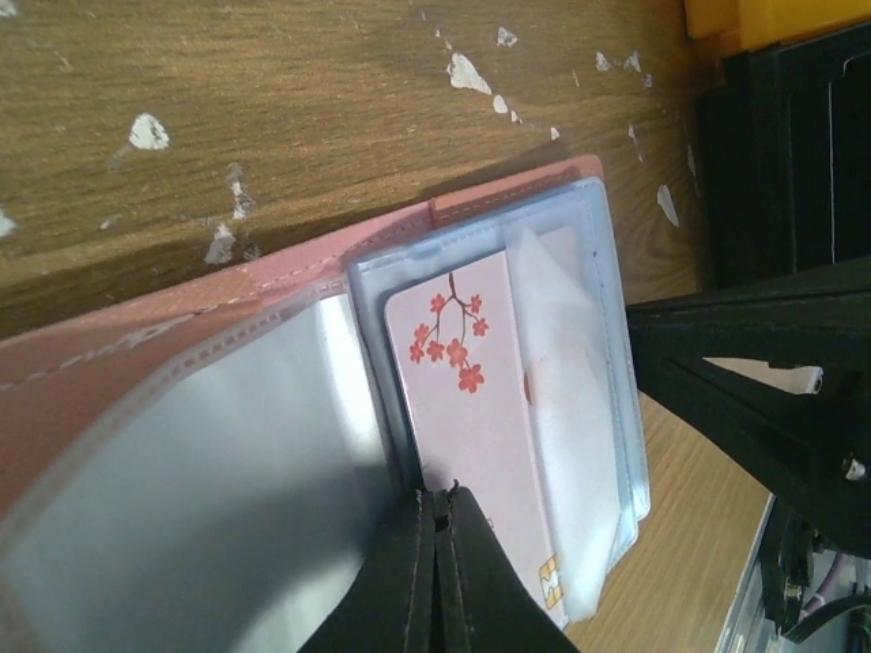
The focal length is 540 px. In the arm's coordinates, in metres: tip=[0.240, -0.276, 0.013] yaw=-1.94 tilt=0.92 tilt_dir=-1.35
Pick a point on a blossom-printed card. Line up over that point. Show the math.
Blossom-printed card: pixel (452, 329)
Spot straight below the gripper: (425, 519)
Error right in the picture ≈ 0.001 m
Error up in the picture ≈ 0.034 m
Picture right, in the arm's axes = (cos(yaw), sin(yaw)) = (cos(-1.94), sin(-1.94)) = (-0.361, -0.933)
Picture up, in the arm's axes = (-sin(yaw), cos(yaw)) = (0.933, -0.361)
Move = error right * picture right + error up * picture up = 0.001 * (-0.361, -0.933) + 0.034 * (0.933, -0.361) = (0.031, -0.013) m
Target = tip + move = (0.240, -0.276) + (0.031, -0.013) = (0.271, -0.289) m
Distance to move = sqrt(0.031^2 + (-0.013)^2) = 0.034 m
Lined up before the move (within 0.02 m)? 0.034 >= 0.02, so no
